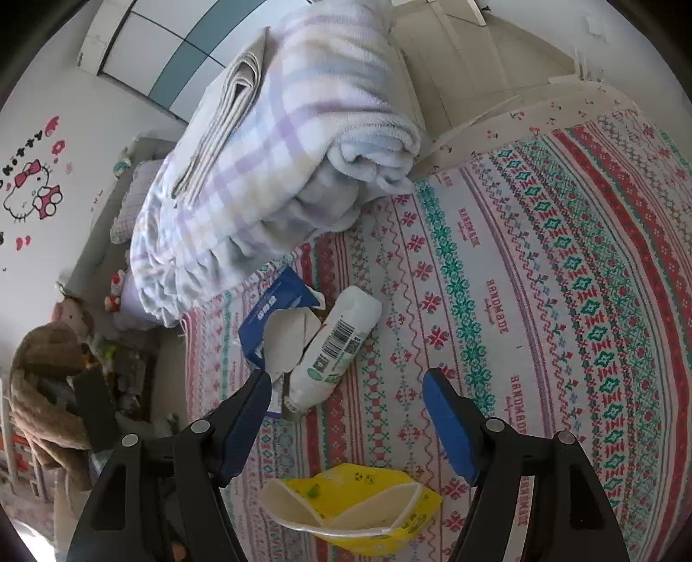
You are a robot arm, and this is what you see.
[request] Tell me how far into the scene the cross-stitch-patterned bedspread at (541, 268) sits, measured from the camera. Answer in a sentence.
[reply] In camera coordinates, the cross-stitch-patterned bedspread at (541, 268) has a depth of 15.2cm.
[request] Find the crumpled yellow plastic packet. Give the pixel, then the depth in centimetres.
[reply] (359, 510), 12.3cm
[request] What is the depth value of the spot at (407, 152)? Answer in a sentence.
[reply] The picture puts the spot at (407, 152) at a depth of 17.4cm.
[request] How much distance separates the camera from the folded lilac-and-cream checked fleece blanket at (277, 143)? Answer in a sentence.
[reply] Relative to the camera, the folded lilac-and-cream checked fleece blanket at (277, 143) sits at a depth of 16.6cm.
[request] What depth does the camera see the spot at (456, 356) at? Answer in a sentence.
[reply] From where the picture was taken, the spot at (456, 356) is about 17.4cm away.
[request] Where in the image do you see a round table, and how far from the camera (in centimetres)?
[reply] I can't answer that: there isn't a round table in the photo.
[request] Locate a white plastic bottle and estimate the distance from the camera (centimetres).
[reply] (335, 346), 20.4cm
